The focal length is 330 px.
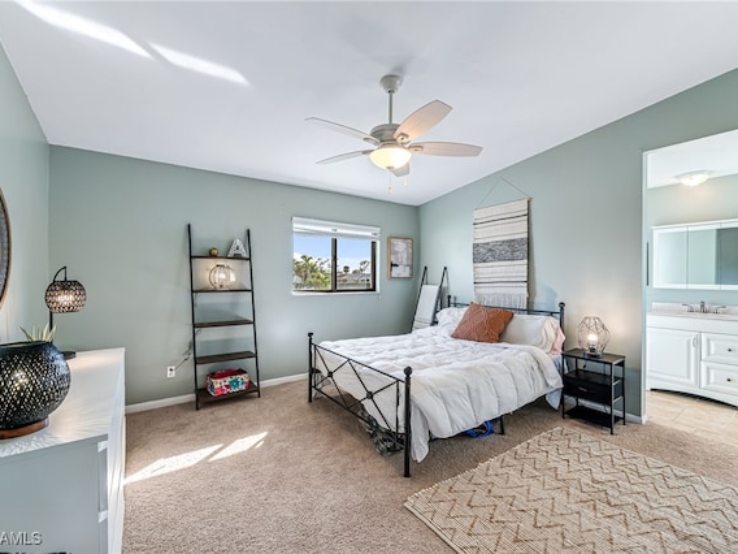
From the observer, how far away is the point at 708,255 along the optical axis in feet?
12.5

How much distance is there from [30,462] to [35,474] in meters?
0.04

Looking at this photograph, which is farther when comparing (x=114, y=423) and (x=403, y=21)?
(x=403, y=21)

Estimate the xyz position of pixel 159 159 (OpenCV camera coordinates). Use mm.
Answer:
(-2179, -1222, 3440)

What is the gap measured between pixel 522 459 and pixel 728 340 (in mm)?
2723

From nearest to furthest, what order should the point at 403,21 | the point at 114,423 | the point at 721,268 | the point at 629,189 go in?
1. the point at 114,423
2. the point at 403,21
3. the point at 629,189
4. the point at 721,268

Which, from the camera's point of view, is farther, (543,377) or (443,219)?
(443,219)

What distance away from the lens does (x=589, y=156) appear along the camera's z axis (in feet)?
11.1

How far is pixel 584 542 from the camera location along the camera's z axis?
5.52 feet

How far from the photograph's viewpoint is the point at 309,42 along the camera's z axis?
193 centimetres

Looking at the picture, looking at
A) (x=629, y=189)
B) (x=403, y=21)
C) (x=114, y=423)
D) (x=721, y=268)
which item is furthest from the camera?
(x=721, y=268)

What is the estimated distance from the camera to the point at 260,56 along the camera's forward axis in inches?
79.4

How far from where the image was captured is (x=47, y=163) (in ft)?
9.67

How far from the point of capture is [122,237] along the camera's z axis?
331 cm

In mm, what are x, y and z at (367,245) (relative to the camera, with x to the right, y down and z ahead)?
(-27, -491, 5113)

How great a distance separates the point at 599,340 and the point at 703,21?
2499 mm

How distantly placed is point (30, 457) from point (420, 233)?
200 inches

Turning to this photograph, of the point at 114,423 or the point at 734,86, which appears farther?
the point at 734,86

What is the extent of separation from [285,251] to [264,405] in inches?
72.0

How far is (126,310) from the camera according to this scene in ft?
10.9

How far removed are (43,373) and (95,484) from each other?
43 cm

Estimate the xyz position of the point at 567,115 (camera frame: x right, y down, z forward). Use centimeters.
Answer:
(179, -146, 299)

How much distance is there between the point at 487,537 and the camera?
1714 millimetres
